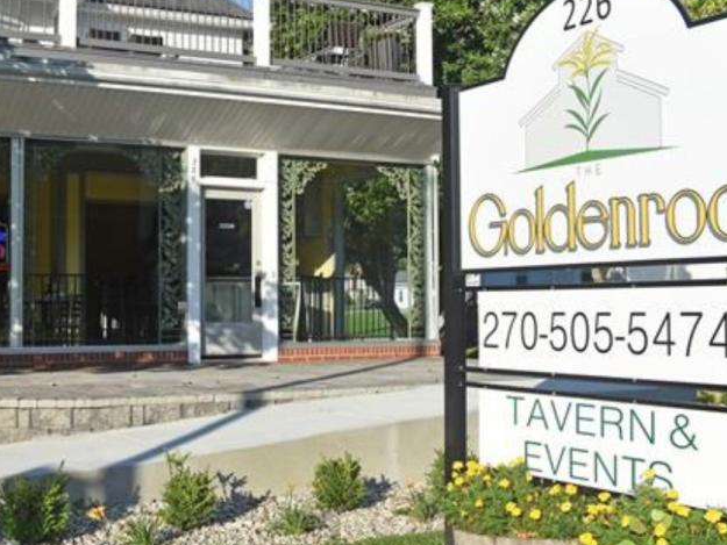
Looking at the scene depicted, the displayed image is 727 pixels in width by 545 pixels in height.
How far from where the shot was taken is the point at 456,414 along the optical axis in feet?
20.0

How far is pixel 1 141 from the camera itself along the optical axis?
12996 mm

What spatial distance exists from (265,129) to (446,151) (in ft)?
27.4

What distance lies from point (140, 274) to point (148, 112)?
2.09 meters

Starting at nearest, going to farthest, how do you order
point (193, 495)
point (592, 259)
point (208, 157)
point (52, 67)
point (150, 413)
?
point (592, 259), point (193, 495), point (150, 413), point (52, 67), point (208, 157)

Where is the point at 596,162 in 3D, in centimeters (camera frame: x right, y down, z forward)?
(108, -52, 538)

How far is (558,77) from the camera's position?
5.63m

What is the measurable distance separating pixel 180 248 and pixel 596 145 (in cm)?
945

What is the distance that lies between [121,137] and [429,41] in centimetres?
456

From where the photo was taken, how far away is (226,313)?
47.9 feet

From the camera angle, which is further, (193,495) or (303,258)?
(303,258)

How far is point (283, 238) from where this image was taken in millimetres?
14856

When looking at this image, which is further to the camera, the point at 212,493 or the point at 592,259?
the point at 212,493

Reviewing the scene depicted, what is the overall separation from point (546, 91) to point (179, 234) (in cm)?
909

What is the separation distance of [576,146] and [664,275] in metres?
12.2

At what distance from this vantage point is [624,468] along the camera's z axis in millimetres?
5266

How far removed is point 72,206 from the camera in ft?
44.5

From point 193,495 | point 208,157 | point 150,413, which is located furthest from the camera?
point 208,157

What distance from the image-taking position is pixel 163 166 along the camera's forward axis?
46.3ft

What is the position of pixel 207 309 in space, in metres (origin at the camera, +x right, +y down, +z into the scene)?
(-2.01, 0.48, 14.47)

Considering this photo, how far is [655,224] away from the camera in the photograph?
5100 mm

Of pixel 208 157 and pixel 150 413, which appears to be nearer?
pixel 150 413

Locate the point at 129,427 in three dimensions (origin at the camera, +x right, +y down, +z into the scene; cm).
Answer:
(-198, 131, 944)
